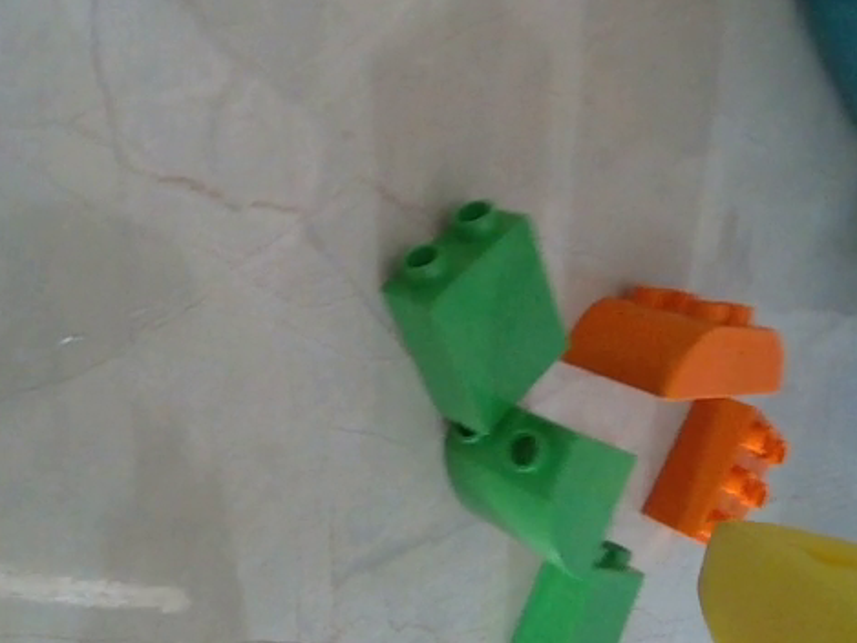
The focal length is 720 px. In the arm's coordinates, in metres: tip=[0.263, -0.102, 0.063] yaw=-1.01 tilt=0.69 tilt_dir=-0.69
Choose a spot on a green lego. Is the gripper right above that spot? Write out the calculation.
Green lego: pixel (468, 296)
Spot straight below the gripper: (177, 436)
Gap right in the image: about 0.056 m
Gap up in the image: about 0.020 m
Image right, in the arm's axes = (cos(yaw), sin(yaw)) = (cos(-1.01), sin(-1.01)) = (0.532, -0.847)
Image up, in the arm's axes = (-sin(yaw), cos(yaw)) = (0.847, 0.532)
Move = gap right * image right + gap up * image up = 0.056 * (0.532, -0.847) + 0.020 * (0.847, 0.532) = (0.047, -0.037) m
Target = tip + move = (0.263, -0.102) + (0.047, -0.037) = (0.310, -0.139) m
Length of the move = sqrt(0.047^2 + (-0.037)^2) = 0.060 m
Lined up (within 0.02 m)? 0.060 >= 0.02, so no
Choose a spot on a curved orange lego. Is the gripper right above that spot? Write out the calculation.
Curved orange lego: pixel (671, 344)
Spot straight below the gripper: (177, 436)
Gap right in the image: about 0.114 m
Gap up in the image: about 0.001 m
Image right, in the arm's axes = (cos(yaw), sin(yaw)) = (cos(-1.01), sin(-1.01)) = (0.532, -0.847)
Image up, in the arm's axes = (-sin(yaw), cos(yaw)) = (0.847, 0.532)
Move = gap right * image right + gap up * image up = 0.114 * (0.532, -0.847) + 0.001 * (0.847, 0.532) = (0.061, -0.096) m
Target = tip + move = (0.263, -0.102) + (0.061, -0.096) = (0.324, -0.198) m
Length of the move = sqrt(0.061^2 + (-0.096)^2) = 0.114 m
Lined up (within 0.02 m)? 0.114 >= 0.02, so no
